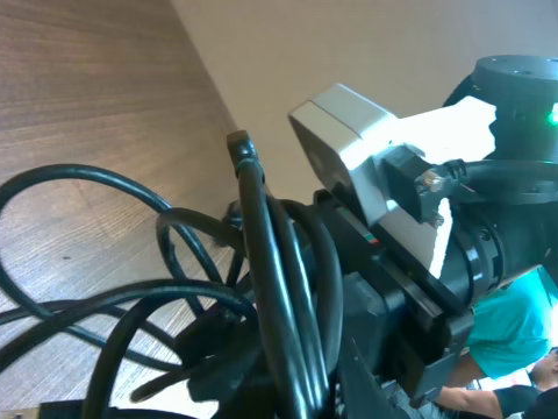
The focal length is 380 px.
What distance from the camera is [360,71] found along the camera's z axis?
753mm

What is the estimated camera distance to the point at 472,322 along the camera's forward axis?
137 millimetres

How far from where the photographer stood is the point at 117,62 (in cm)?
57.1

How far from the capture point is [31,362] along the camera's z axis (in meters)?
0.329

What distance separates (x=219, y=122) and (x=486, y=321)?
84.2 cm

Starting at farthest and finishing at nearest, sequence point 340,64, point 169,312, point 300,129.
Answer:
point 340,64
point 169,312
point 300,129

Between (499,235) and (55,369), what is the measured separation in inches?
14.46

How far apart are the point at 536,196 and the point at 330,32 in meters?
0.666

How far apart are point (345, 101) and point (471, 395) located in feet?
4.996

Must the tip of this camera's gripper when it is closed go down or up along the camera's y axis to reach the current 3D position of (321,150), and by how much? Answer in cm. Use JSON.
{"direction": "up", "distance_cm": 5.5}

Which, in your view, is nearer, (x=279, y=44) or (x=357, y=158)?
(x=357, y=158)

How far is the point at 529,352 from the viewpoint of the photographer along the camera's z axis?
2.949ft

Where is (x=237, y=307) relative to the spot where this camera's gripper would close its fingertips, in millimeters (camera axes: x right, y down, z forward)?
(-24, 5, 58)

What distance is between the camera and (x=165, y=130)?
2.016 feet

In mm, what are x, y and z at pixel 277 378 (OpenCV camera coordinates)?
(0, 29, 65)

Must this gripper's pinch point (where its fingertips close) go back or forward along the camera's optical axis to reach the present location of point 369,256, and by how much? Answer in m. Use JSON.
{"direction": "forward", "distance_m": 0.061}

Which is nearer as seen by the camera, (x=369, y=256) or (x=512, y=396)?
(x=369, y=256)

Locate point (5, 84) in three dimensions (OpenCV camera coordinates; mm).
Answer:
(-273, -125, 401)

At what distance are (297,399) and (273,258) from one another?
0.089ft

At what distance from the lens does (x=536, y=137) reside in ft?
0.521

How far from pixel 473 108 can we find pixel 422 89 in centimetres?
67.5

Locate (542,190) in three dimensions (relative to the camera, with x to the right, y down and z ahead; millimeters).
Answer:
(128, -9, 172)

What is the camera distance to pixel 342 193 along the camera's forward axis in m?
0.145

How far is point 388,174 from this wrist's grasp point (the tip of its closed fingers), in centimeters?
6.1

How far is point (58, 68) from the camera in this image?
18.46 inches

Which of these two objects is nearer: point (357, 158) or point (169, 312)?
point (357, 158)

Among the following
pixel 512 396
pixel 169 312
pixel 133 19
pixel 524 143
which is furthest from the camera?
pixel 512 396
